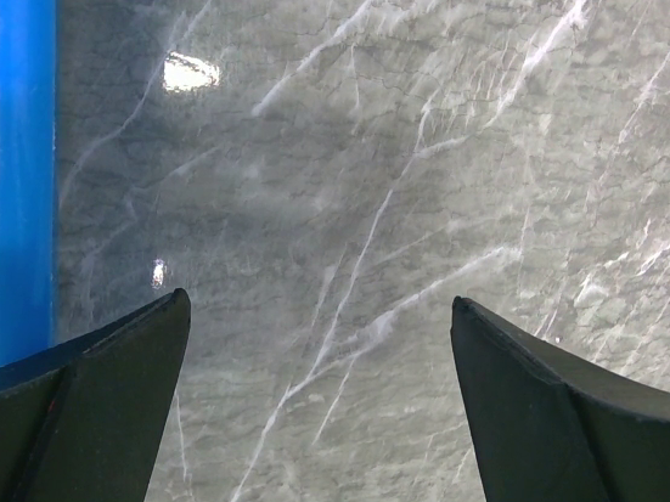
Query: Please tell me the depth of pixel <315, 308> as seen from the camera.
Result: About 25.3 centimeters.
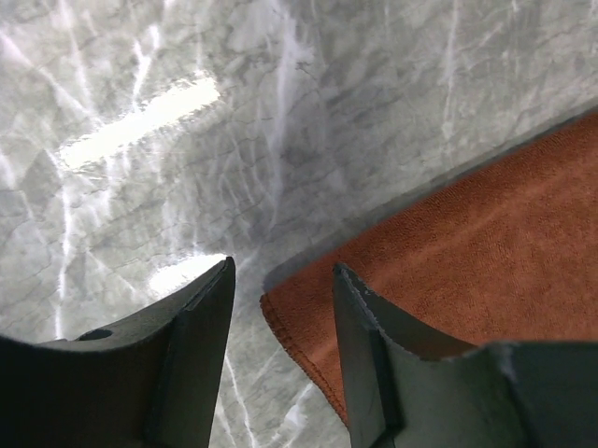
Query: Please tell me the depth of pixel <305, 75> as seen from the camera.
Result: About 14.6 centimeters.
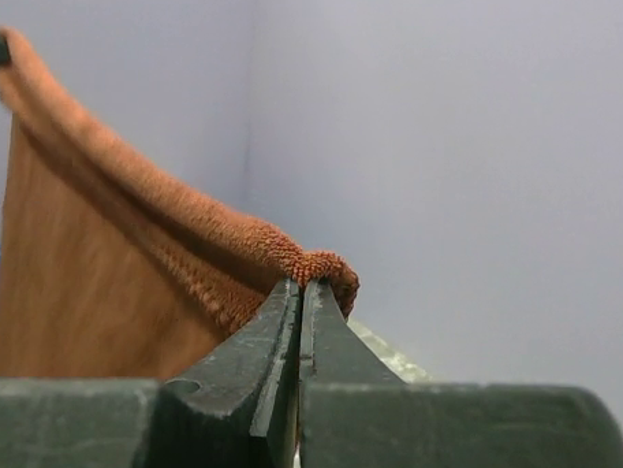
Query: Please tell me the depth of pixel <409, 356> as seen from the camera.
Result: About 92.8 centimeters.
